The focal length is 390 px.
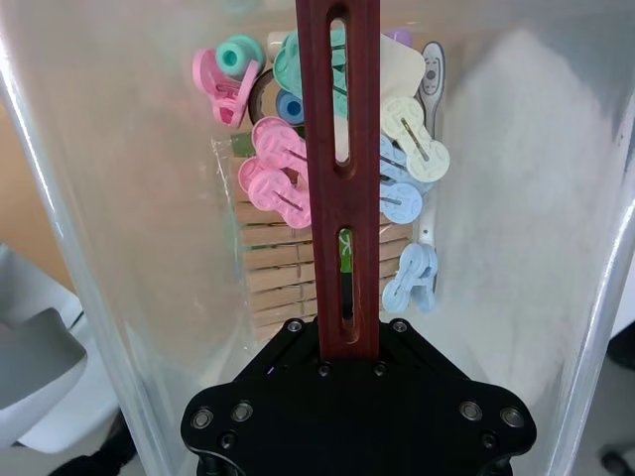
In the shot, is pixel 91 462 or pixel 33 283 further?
pixel 91 462

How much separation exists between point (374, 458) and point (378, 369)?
30 mm

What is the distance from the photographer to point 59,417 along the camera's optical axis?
2.838ft

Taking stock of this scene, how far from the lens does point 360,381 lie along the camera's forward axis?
4.67 inches

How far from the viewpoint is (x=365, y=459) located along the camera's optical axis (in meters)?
0.097

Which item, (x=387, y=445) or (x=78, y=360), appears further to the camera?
(x=78, y=360)

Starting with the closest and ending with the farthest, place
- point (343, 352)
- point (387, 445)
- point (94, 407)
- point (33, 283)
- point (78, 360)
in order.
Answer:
point (387, 445), point (343, 352), point (78, 360), point (33, 283), point (94, 407)

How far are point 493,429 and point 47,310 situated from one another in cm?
57.3

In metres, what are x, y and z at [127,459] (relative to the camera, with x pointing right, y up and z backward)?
(-0.524, -0.616, -1.074)

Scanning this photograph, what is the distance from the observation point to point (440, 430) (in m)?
0.104

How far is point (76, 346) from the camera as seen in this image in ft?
1.709

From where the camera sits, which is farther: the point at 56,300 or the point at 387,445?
the point at 56,300

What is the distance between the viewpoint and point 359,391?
116 millimetres

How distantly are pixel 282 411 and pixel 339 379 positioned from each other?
0.066 feet

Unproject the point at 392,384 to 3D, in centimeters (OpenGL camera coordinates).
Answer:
(2.3, -4.4, -11.7)

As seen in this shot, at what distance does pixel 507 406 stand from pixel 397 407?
0.031 m

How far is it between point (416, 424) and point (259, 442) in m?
0.042

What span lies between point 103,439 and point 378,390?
4.101 feet

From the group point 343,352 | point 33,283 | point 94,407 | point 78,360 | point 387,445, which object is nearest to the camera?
point 387,445

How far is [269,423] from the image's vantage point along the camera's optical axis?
0.107m

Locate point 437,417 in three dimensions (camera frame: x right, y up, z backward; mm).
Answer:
(34, -50, -107)

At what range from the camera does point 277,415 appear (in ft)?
0.359

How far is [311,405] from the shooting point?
0.112 meters
